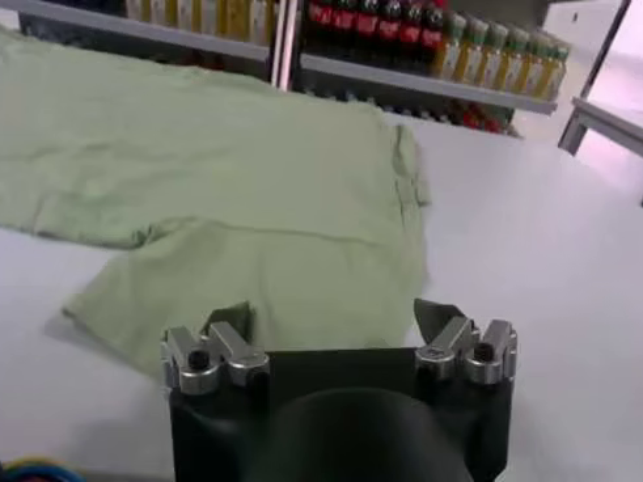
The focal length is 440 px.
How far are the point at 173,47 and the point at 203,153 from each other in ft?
4.638

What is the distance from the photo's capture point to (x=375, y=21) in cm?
136.1

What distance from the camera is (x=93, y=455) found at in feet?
0.558

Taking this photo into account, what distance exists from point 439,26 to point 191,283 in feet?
4.559

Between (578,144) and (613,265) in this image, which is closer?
(613,265)

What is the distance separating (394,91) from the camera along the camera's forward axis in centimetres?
167.4

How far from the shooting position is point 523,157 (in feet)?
1.960

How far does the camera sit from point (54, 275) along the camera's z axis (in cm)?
25.1

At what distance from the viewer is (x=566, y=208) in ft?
1.525

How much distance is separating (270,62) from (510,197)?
1043mm

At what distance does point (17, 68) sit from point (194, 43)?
3.149 ft

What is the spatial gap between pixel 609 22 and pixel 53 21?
191.5cm

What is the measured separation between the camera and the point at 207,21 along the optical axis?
1357 millimetres

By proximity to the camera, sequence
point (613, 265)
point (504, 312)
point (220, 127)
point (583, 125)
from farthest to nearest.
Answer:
1. point (583, 125)
2. point (220, 127)
3. point (613, 265)
4. point (504, 312)

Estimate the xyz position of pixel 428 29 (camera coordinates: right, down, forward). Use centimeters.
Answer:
(34.3, -67.2, 136.8)

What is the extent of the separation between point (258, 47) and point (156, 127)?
3.428 ft

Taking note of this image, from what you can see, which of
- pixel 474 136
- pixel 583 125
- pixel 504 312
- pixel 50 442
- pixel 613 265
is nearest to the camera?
pixel 50 442

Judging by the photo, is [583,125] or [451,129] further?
[583,125]

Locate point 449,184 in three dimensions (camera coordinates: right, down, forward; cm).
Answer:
(13.9, -6.1, 46.4)

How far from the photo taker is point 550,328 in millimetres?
286

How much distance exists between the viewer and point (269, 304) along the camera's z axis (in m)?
0.260

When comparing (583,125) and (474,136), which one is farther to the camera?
(583,125)

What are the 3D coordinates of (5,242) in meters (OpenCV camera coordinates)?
(-0.189, 0.001, 0.268)
